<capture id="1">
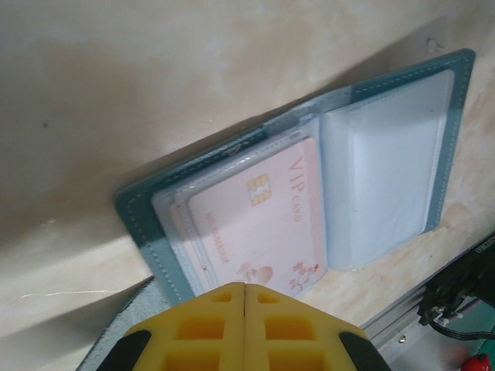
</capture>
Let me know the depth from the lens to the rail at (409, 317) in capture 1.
From where the picture was taken, the rail at (409, 317) in capture 1 is about 32.0 centimetres away.
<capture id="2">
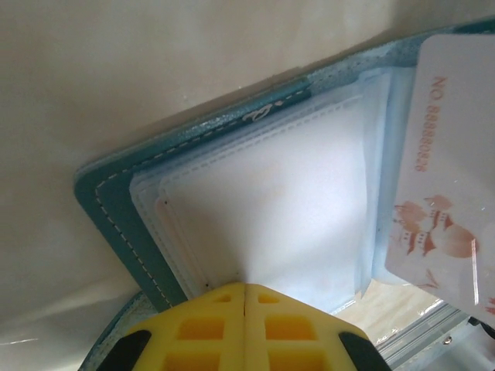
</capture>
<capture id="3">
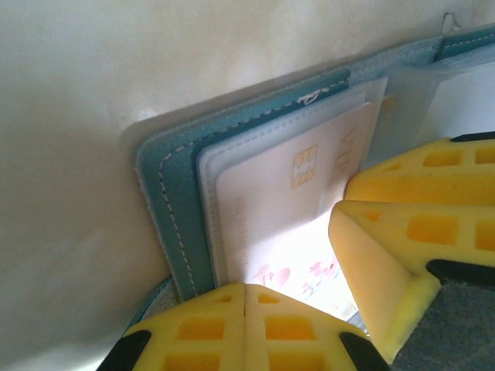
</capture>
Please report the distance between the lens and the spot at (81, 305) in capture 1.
The camera's distance to the spot at (81, 305) in capture 1 comes out to 10.7 centimetres.
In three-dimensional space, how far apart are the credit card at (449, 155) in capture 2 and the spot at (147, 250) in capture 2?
Measured point to point, the credit card at (449, 155) in capture 2 and the spot at (147, 250) in capture 2 are 8.1 centimetres apart.
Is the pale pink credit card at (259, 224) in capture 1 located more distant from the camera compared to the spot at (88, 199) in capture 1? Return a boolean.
True
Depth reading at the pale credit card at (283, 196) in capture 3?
The distance between the lens and the pale credit card at (283, 196) in capture 3 is 8.3 centimetres.
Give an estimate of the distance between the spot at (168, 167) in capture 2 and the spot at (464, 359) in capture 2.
The segment joining the spot at (168, 167) in capture 2 and the spot at (464, 359) in capture 2 has a length of 44.7 centimetres.
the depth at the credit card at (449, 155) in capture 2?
The credit card at (449, 155) in capture 2 sits 7.8 centimetres from the camera.
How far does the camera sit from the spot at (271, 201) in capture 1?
The camera's distance to the spot at (271, 201) in capture 1 comes out to 12.0 centimetres.
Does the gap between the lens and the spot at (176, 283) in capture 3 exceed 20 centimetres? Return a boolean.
False
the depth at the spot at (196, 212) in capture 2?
The estimated depth of the spot at (196, 212) in capture 2 from the camera is 7.5 centimetres.
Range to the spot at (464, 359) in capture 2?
The scene depth at the spot at (464, 359) in capture 2 is 35.2 centimetres.
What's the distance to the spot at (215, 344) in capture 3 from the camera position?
The estimated depth of the spot at (215, 344) in capture 3 from the camera is 6.1 centimetres.
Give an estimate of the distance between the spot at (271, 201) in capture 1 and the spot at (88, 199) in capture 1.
The direct distance between the spot at (271, 201) in capture 1 and the spot at (88, 199) in capture 1 works out to 6.5 centimetres.
